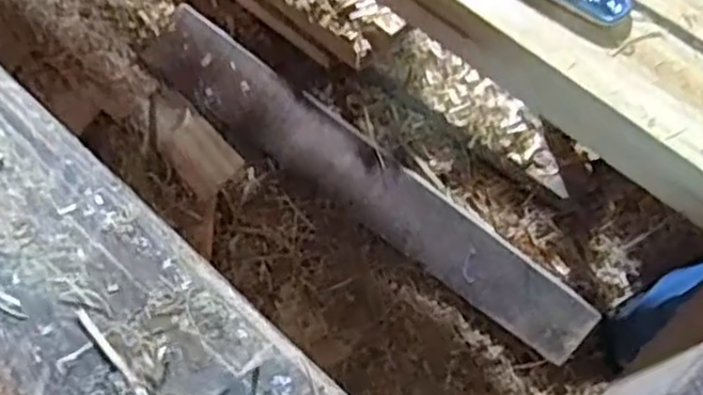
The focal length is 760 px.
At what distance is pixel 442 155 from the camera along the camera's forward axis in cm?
90.4

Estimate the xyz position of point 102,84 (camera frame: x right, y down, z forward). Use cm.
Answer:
(-30.0, -13.6, 91.8)

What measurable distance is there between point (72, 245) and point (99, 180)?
0.049 metres

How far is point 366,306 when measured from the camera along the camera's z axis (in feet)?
2.987

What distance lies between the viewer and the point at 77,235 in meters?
0.506

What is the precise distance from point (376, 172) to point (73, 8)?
0.426 meters

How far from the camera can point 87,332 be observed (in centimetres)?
48.9

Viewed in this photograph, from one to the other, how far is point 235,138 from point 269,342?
0.460 metres

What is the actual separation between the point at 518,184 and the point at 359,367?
0.287 m

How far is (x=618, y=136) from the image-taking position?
0.518 meters

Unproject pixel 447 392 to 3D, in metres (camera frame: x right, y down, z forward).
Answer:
(0.116, 0.236, 0.919)

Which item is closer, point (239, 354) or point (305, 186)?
point (239, 354)

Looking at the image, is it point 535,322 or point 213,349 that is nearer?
point 213,349

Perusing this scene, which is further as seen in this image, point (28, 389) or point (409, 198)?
point (409, 198)

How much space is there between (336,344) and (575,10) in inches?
20.62

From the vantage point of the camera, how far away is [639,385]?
1.875 feet

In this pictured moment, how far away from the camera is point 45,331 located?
1.615 ft

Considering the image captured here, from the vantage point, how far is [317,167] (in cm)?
90.4

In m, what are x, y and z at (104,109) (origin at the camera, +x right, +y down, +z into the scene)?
(-0.298, -0.106, 0.921)

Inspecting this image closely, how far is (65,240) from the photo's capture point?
505 millimetres

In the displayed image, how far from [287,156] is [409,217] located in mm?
163
